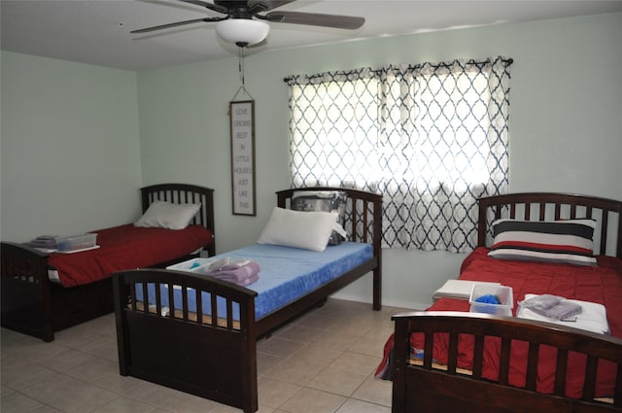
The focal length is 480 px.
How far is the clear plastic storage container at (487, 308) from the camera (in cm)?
237.3
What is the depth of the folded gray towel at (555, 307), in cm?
224.2
